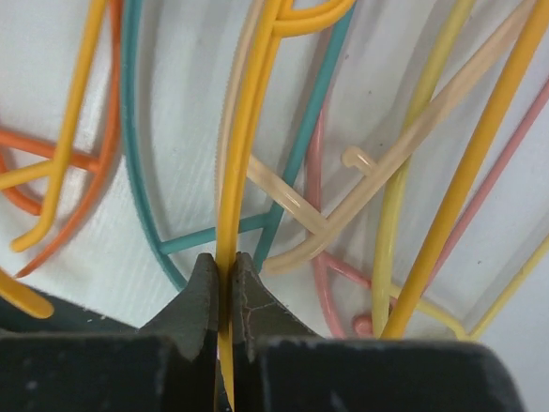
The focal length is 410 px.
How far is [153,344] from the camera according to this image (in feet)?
0.113

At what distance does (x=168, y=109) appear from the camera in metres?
0.196

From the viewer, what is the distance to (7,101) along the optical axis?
0.612 feet

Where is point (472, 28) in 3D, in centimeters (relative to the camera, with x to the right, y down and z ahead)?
(9.3, -8.4, 20.4)

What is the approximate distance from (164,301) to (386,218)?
12.2cm

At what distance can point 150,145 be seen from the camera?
0.649 ft

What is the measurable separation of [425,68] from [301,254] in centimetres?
10.3

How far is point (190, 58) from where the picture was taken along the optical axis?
0.632ft

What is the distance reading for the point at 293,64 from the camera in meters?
0.198

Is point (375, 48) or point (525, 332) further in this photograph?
point (525, 332)

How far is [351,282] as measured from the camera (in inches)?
8.70

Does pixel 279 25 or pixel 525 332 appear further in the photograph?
pixel 525 332

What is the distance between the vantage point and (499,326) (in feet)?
0.773

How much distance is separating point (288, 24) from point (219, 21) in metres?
0.087

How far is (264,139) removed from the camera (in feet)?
0.665

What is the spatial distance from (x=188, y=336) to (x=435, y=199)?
177 mm

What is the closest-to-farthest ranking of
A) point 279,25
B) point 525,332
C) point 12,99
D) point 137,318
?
point 279,25
point 12,99
point 137,318
point 525,332

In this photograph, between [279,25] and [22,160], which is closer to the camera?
[279,25]

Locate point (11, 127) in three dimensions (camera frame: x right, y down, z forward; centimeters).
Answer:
(-13.1, -3.9, 18.9)

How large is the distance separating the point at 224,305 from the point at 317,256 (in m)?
0.124

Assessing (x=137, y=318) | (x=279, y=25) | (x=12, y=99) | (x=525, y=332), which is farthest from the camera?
(x=525, y=332)

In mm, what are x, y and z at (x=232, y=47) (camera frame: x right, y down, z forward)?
(-20, -76, 194)
